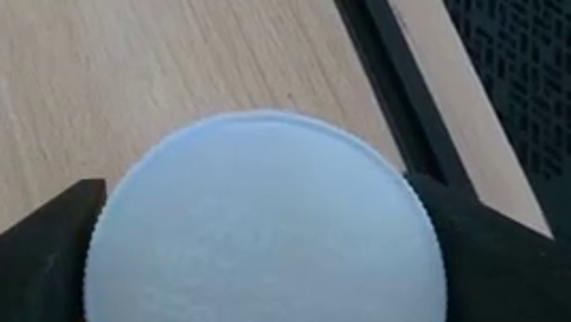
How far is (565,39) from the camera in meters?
0.53

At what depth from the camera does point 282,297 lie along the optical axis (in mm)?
83

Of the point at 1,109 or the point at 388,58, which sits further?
the point at 388,58

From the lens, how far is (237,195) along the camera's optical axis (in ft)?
0.28

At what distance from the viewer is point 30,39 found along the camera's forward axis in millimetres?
144

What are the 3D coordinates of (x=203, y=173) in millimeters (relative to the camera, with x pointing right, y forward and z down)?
(-10, 84, 2)

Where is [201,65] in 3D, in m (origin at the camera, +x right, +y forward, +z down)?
(-0.019, 0.151, -0.021)

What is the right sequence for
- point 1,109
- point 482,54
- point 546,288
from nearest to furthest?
point 546,288 → point 1,109 → point 482,54

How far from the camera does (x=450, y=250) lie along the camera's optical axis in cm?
8.9

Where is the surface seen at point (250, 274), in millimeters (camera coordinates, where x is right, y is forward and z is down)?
(-4, 83, 13)

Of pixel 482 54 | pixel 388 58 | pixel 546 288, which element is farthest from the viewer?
pixel 482 54

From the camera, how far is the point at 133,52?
0.487ft

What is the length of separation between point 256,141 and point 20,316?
3.5 cm

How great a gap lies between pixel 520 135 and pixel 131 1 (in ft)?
1.34

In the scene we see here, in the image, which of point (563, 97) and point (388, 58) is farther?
point (563, 97)

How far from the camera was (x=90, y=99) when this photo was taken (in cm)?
14.5

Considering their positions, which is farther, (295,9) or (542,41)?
(542,41)

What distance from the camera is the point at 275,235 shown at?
0.08 m

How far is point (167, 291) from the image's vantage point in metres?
0.08

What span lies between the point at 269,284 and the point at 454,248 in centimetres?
2.3

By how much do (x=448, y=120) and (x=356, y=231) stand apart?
0.350 feet
